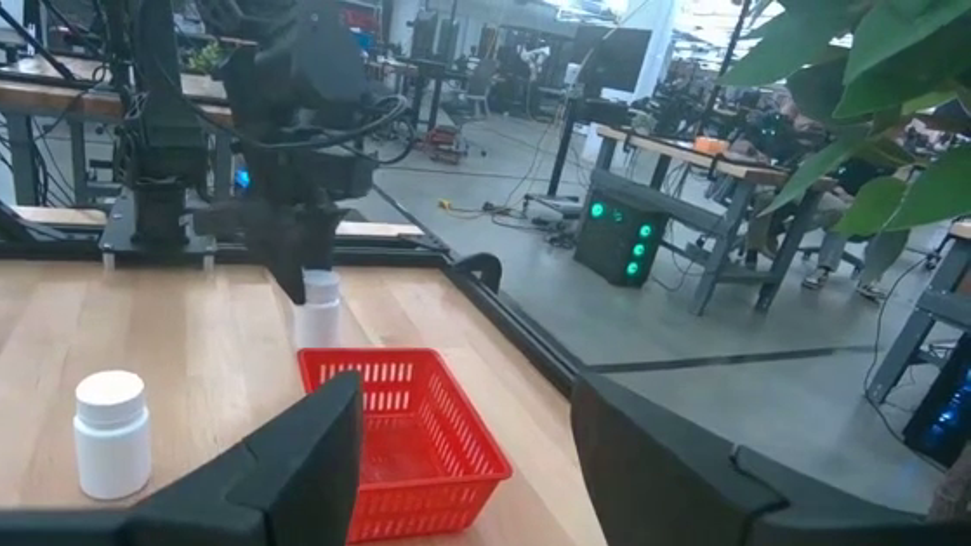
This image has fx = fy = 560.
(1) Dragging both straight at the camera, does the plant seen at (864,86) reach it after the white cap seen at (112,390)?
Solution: no
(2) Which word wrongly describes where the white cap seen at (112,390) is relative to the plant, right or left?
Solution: right
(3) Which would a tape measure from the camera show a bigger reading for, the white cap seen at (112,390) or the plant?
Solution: the white cap
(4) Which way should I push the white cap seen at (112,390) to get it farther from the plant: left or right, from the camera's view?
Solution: left
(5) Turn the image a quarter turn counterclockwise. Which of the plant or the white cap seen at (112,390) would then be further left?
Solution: the plant
